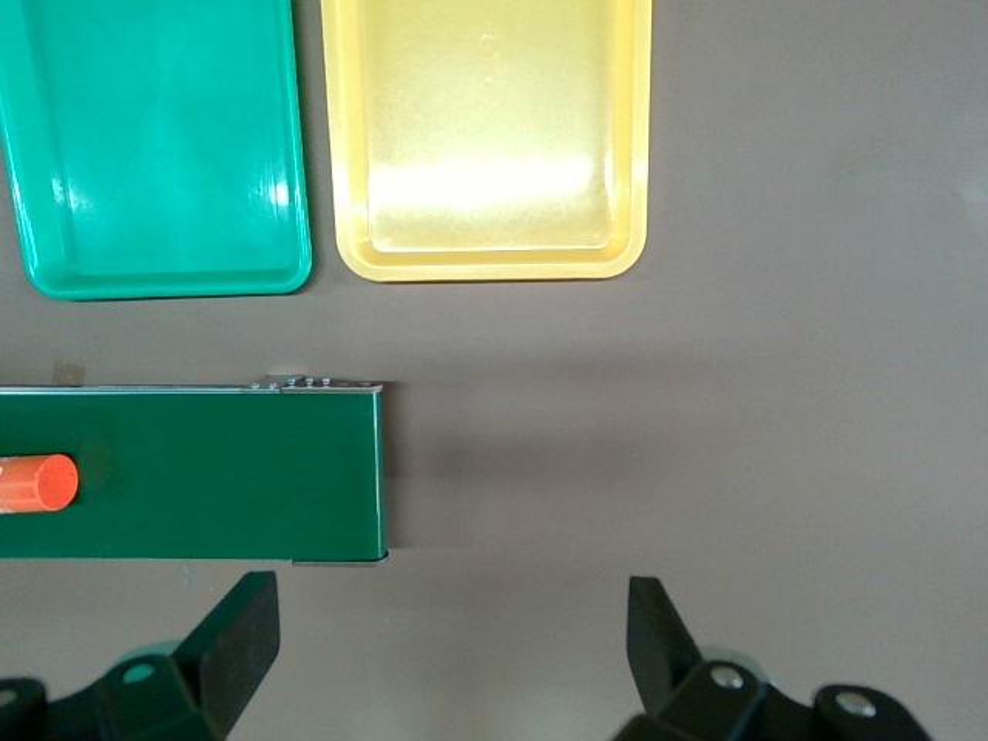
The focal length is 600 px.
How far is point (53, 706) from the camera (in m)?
0.105
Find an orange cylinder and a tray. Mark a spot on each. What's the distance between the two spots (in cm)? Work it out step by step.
Orange cylinder: pixel (36, 482), depth ≈ 46.9 cm
Tray: pixel (488, 119), depth ≈ 51.4 cm
Offset across the image ≈ 47.1 cm
Depth offset = 51.4 - 46.9 = 4.5 cm
Straight-line distance = √(offset across the image² + depth offset²) = √(47.1² + 4.5²) = 47.3 cm
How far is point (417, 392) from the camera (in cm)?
56.0
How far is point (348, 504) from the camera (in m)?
0.511
